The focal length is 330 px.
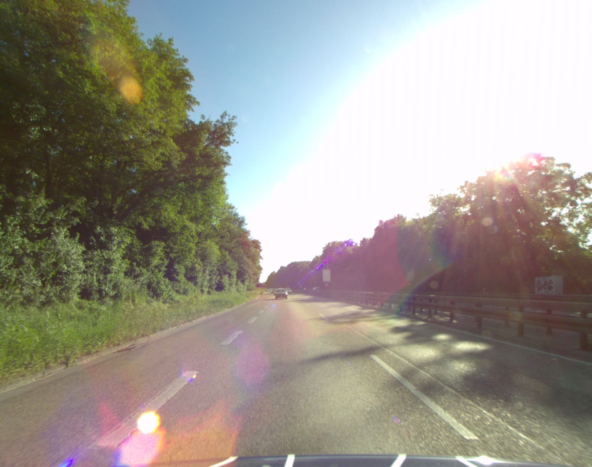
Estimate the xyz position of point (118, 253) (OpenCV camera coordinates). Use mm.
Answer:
(-9948, 1206, 18269)

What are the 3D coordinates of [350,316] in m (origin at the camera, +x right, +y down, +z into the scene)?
(2.98, 4.54, 17.37)

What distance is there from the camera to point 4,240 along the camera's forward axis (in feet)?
34.9

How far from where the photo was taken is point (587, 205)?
3034cm

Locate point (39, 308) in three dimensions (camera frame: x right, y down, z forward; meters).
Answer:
(-9.77, 2.85, 12.03)

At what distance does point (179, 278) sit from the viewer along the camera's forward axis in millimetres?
27006

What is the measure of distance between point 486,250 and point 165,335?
3388 centimetres

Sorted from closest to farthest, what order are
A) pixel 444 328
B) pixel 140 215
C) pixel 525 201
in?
pixel 444 328 → pixel 140 215 → pixel 525 201

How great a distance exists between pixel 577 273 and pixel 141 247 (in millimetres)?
39647

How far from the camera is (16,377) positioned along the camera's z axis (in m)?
5.58

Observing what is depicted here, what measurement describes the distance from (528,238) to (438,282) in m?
18.8

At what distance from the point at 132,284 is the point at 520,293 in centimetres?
3208

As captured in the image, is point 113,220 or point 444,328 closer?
point 444,328

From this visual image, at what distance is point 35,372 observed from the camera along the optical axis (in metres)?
5.99

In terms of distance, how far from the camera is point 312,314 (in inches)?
767

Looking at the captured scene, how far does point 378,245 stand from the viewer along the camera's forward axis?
204ft

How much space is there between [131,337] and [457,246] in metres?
35.9

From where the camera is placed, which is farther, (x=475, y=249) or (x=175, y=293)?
(x=475, y=249)

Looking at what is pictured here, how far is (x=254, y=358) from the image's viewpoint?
752 centimetres

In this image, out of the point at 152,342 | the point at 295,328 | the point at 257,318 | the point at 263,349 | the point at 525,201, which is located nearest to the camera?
the point at 263,349

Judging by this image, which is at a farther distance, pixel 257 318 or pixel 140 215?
pixel 140 215

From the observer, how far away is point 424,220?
55.0 m

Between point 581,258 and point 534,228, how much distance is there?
4.89 m
